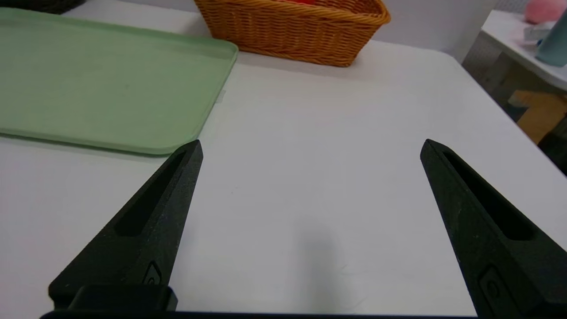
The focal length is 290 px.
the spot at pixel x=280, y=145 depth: 11.6 inches
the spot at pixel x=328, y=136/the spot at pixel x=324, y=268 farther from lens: The spot at pixel x=328, y=136
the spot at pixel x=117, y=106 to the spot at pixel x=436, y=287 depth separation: 4.2 inches
